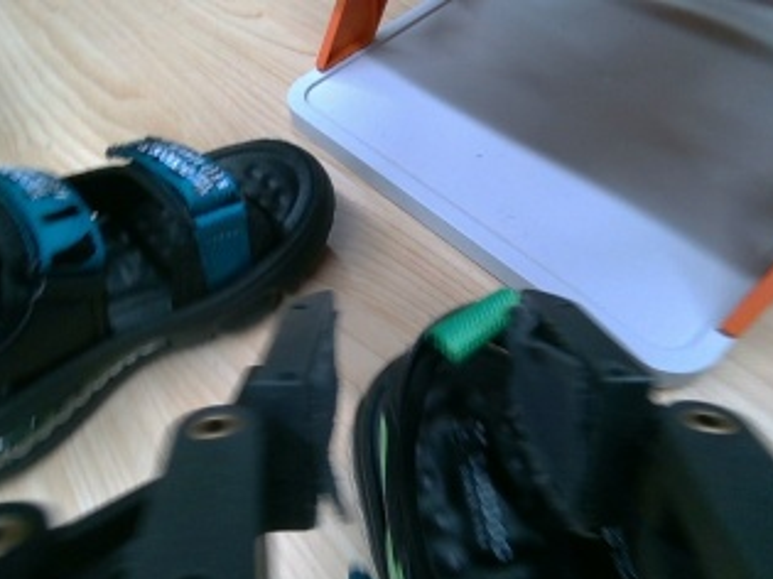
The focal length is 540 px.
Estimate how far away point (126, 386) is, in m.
0.214
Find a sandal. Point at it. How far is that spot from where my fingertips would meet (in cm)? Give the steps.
Where the fingertips would meet: at (424, 325), depth ≈ 11.2 cm
Sandal: at (92, 268), depth ≈ 16.8 cm
Ahead = object depth - fingertip depth = 16.8 - 11.2 = 5.6 cm
Right of the fingertips ≈ -10.1 cm
Down from the fingertips ≈ -1.5 cm
Straight-line distance = √(ahead² + right² + down²) = √(5.6² + (-10.1)² + (-1.5)²) = 11.6 cm
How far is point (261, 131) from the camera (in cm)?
29.0
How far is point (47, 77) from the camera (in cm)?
33.3
